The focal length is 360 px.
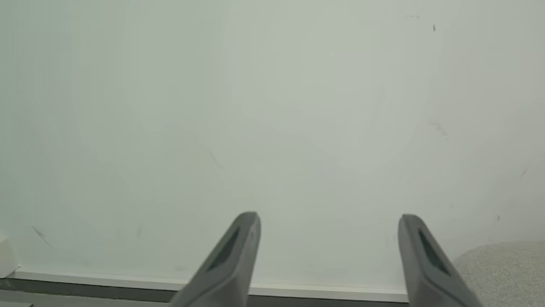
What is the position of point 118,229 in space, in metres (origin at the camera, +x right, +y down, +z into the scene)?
(-0.349, 0.175, 0.851)

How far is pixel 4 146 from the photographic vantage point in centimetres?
86.1

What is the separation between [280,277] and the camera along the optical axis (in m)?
0.78

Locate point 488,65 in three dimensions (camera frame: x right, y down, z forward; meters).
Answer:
(0.351, -0.148, 0.547)

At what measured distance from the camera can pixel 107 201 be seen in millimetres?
834

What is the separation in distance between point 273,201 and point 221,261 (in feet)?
2.10

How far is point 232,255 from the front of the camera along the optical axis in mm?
93

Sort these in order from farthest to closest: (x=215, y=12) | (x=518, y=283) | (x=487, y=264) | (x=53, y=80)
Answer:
(x=53, y=80) → (x=215, y=12) → (x=487, y=264) → (x=518, y=283)

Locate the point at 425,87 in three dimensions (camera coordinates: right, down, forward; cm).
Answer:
(25.8, -11.5, 58.4)

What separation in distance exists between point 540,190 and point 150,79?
0.75 m

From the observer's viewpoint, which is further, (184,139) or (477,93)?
(184,139)

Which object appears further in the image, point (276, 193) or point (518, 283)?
point (276, 193)

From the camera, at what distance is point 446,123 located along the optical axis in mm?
589

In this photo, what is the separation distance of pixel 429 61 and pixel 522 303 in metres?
0.41

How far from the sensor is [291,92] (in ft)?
2.14

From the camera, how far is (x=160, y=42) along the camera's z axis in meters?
0.69

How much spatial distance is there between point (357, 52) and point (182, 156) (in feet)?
1.30

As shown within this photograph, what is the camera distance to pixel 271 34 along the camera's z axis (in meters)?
0.64

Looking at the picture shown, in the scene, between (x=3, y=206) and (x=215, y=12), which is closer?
(x=215, y=12)

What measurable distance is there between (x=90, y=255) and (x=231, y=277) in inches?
37.09

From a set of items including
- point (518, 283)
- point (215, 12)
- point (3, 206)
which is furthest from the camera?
point (3, 206)

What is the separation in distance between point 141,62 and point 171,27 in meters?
0.09

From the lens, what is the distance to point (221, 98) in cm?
69.3
